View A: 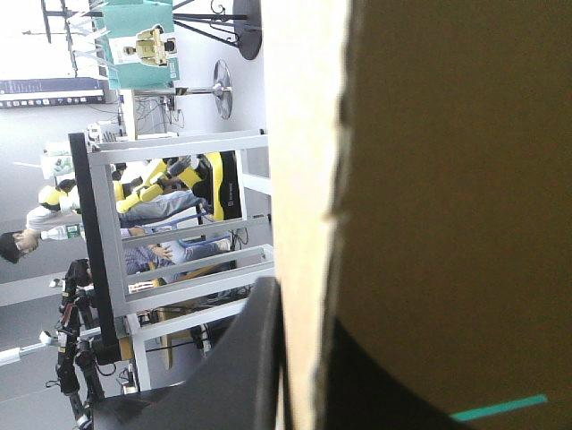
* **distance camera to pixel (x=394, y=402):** 0.06 m
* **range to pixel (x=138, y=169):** 3.43 m
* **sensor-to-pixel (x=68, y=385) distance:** 1.50 m
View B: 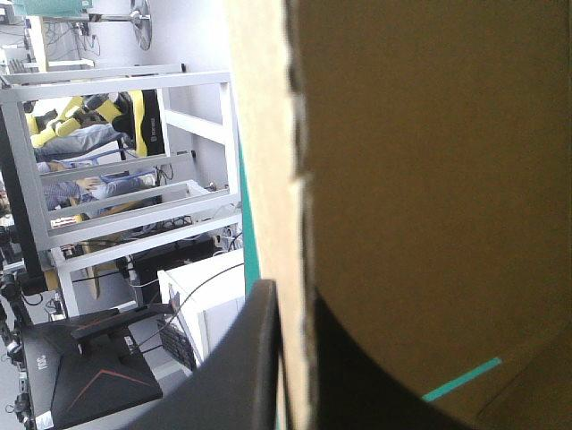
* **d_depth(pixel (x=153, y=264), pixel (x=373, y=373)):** 2.19 m
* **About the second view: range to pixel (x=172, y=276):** 1.83 m
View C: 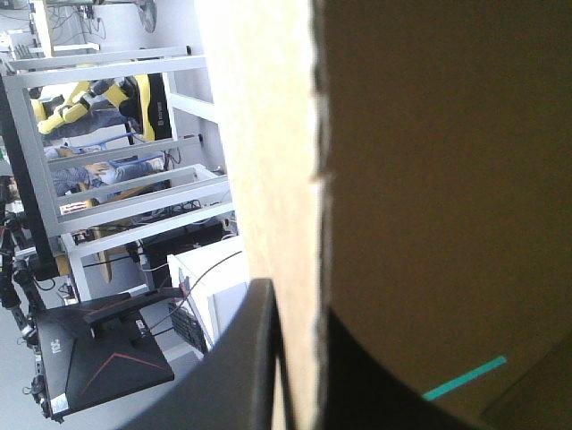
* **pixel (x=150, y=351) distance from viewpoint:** 1.54 m
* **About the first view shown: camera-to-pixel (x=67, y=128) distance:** 4.46 m
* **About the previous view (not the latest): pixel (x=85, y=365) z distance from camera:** 1.50 m
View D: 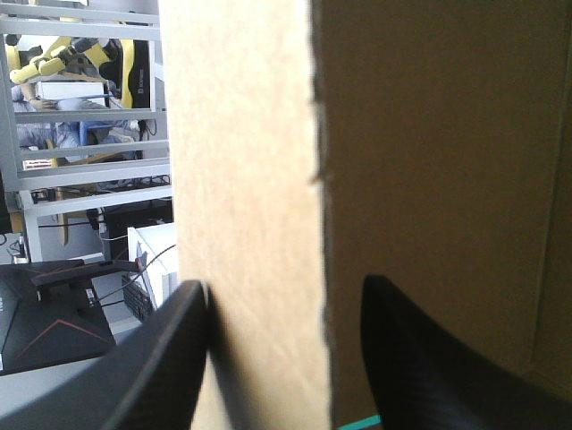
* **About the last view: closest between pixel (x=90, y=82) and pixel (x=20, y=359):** Pixel (x=20, y=359)
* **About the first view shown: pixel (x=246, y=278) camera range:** 1.93 m
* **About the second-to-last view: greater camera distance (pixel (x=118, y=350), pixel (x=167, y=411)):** Pixel (x=118, y=350)
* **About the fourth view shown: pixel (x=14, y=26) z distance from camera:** 1.45 m
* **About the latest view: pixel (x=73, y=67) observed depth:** 3.20 m
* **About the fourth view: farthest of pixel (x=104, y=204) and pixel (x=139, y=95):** Pixel (x=139, y=95)
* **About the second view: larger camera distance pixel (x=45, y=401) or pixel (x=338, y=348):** Pixel (x=45, y=401)
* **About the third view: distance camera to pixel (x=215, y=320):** 1.62 m
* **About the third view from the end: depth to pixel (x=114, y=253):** 2.01 m
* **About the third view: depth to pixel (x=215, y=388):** 0.07 m
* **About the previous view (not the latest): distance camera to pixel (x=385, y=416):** 0.06 m
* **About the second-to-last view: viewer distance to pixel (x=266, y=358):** 0.08 m
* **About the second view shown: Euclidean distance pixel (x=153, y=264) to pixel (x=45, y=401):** 0.96 m
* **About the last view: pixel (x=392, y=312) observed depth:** 0.09 m
